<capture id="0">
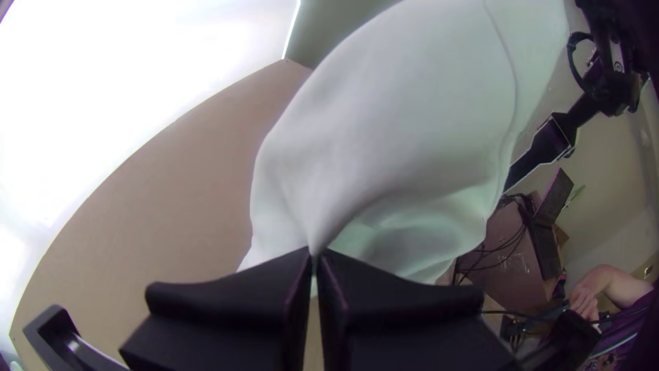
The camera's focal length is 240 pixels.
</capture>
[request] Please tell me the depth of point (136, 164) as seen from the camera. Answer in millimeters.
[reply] The picture puts point (136, 164) at a depth of 389 millimetres.
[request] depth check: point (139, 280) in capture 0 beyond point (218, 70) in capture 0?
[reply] no
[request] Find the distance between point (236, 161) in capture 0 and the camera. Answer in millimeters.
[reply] Point (236, 161) in capture 0 lies at roughly 466 millimetres from the camera.
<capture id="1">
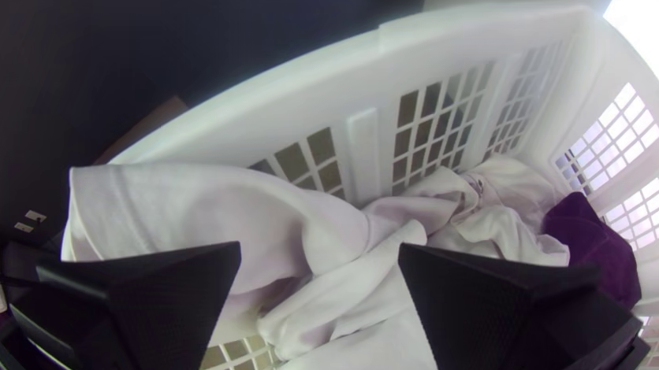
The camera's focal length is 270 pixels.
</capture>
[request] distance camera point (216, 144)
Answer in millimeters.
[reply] From where the picture was taken, point (216, 144) is about 129 millimetres away.
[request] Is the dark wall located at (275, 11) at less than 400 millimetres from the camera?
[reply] no
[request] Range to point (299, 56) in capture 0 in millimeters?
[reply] Point (299, 56) in capture 0 has a depth from the camera of 1170 millimetres.
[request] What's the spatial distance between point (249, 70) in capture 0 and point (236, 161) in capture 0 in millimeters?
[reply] From point (249, 70) in capture 0 to point (236, 161) in capture 0 it is 647 millimetres.
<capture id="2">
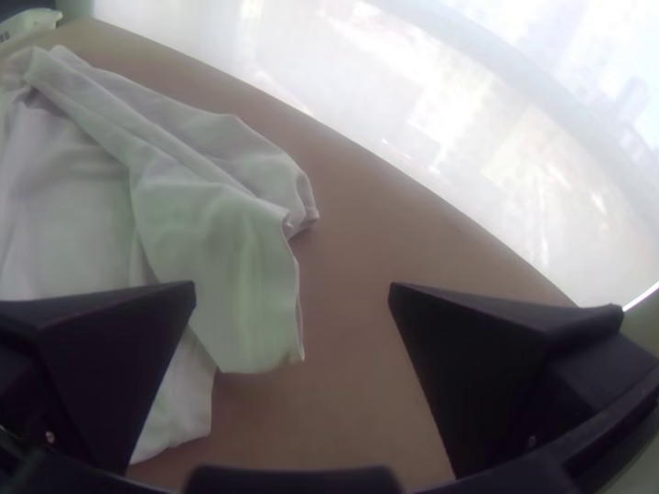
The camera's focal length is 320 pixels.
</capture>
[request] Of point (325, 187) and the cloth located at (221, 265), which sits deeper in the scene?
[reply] Looking at point (325, 187) and the cloth located at (221, 265), the one further back is point (325, 187).
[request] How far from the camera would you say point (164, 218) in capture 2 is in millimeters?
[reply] From where the picture was taken, point (164, 218) in capture 2 is about 208 millimetres away.
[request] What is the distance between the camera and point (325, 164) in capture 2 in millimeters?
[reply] From where the picture was taken, point (325, 164) in capture 2 is about 356 millimetres away.
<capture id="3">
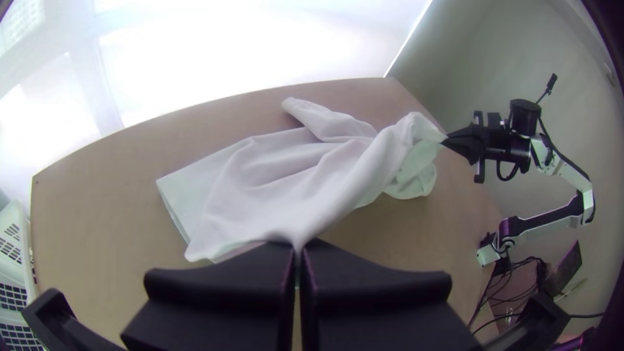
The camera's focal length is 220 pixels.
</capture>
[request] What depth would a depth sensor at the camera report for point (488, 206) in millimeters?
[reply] From the viewpoint of this photo, point (488, 206) is 559 millimetres away.
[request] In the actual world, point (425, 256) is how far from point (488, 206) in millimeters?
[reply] Point (488, 206) lies at a distance from point (425, 256) of about 434 millimetres.
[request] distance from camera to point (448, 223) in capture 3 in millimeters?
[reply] Measured from the camera, point (448, 223) in capture 3 is 459 millimetres away.
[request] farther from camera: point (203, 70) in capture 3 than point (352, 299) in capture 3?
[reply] yes
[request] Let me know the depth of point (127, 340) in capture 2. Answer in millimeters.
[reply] The picture puts point (127, 340) in capture 2 at a depth of 63 millimetres.
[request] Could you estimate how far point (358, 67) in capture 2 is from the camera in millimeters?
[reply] Point (358, 67) in capture 2 has a depth from the camera of 535 millimetres.
